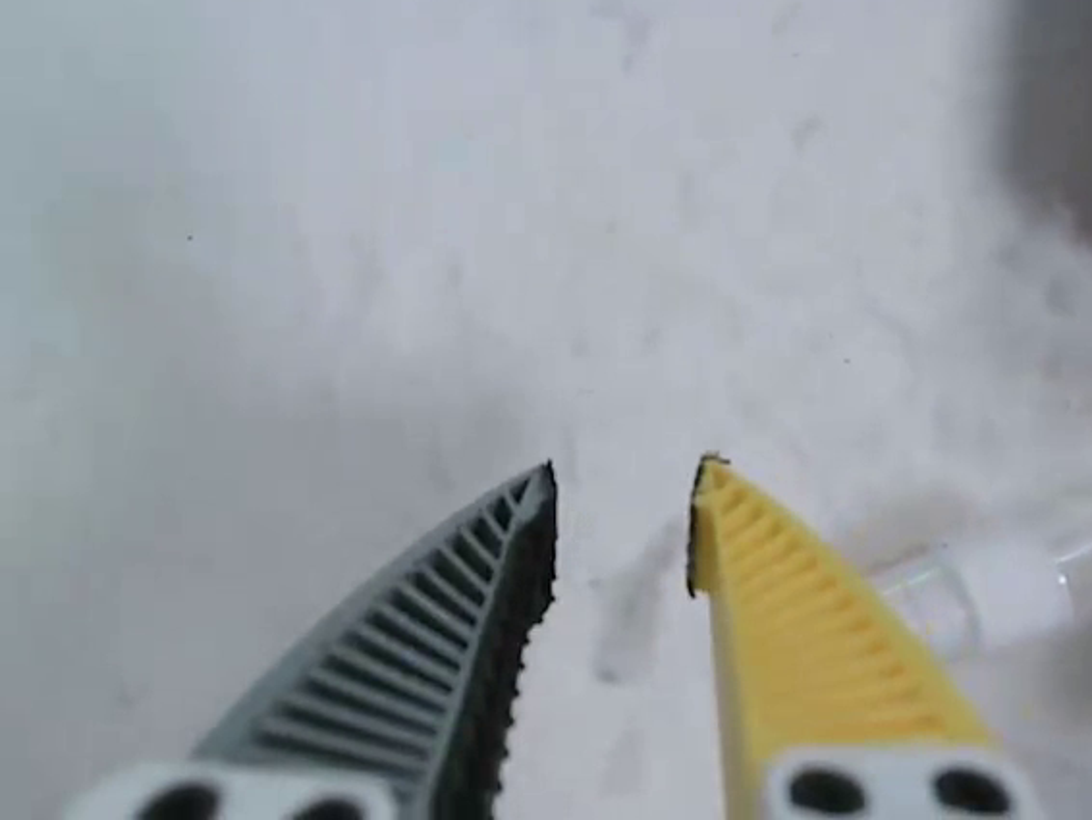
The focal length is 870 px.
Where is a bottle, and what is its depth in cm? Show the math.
Location: (992, 589)
Edges: (1046, 516), (1076, 620)
Span in the image = sqrt((1076 - 1046)**2 + (620 - 516)**2) = 108 px
True span ~ 2.0 cm
Depth = focal length * true span / span in the image = 870 * 2.0 / 108 = 16.1 cm
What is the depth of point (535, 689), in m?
0.174
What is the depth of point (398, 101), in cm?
21.3
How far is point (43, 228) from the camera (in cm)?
21.2
